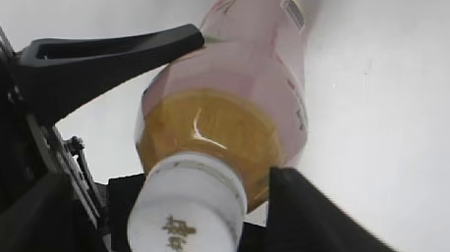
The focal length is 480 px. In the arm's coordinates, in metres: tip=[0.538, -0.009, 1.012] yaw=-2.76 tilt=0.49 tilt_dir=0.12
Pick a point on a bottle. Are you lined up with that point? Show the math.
Bottle: at (222, 115)
Spot straight below the gripper: (189, 186)
Offset right in the picture ≈ -0.004 m
Offset up in the picture ≈ 0.008 m
Picture right, in the arm's axes = (cos(yaw), sin(yaw)) = (cos(-2.76), sin(-2.76)) = (-0.928, -0.372)
Picture up, in the arm's axes = (-sin(yaw), cos(yaw)) = (0.372, -0.928)
Move = offset right × picture right + offset up × picture up = -0.004 × (-0.928, -0.372) + 0.008 × (0.372, -0.928) = (0.007, -0.006) m
New position = tip + move = (0.538, -0.009) + (0.007, -0.006) = (0.545, -0.015) m
Distance to move = √(0.007² + (-0.006)²) = 0.009 m
Lined up (within 0.02 m)? 0.009 < 0.02, so yes
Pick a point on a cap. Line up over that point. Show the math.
Cap: at (185, 225)
Spot straight below the gripper: (189, 186)
Offset right in the picture ≈ 0.001 m
Offset up in the picture ≈ -0.009 m
Picture right, in the arm's axes = (cos(yaw), sin(yaw)) = (cos(-2.76), sin(-2.76)) = (-0.928, -0.372)
Picture up, in the arm's axes = (-sin(yaw), cos(yaw)) = (0.372, -0.928)
Move = offset right × picture right + offset up × picture up = 0.001 × (-0.928, -0.372) + (-0.009) × (0.372, -0.928) = (-0.004, 0.008) m
New position = tip + move = (0.538, -0.009) + (-0.004, 0.008) = (0.534, -0.001) m
Distance to move = √((-0.004)² + 0.008²) = 0.009 m
Already lined up (within 0.02 m)? 0.009 < 0.02, so yes
